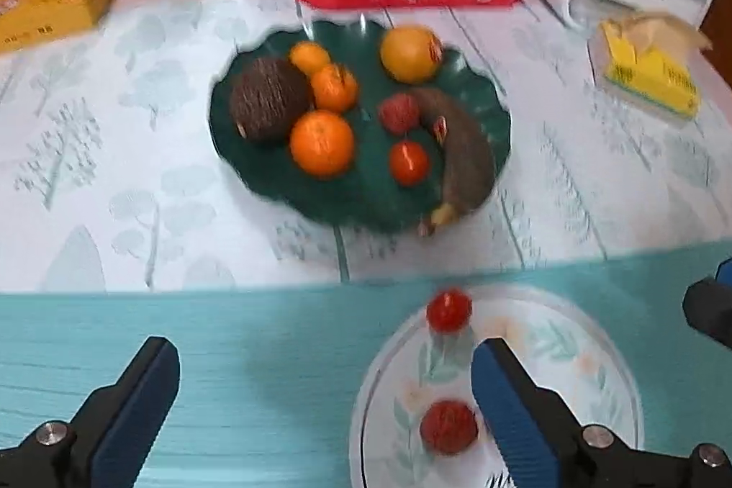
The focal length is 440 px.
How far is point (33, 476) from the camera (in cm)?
5.8
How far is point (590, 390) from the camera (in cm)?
24.0
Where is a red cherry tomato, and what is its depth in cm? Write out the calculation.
Position in the image: (408, 157)
Edge pixels: (398, 142), (418, 182)
Span in pixels = sqrt((418 - 398)^2 + (182 - 142)^2) = 45 px
Actual span ≈ 3.2 cm
Depth = focal length * actual span / span in pixels = 440 * 3.2 / 45 = 31.3 cm
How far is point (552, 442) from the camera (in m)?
0.069
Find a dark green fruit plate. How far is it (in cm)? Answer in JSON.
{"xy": [364, 196], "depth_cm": 31.1}
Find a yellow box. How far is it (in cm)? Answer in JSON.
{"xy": [52, 8], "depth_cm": 40.5}
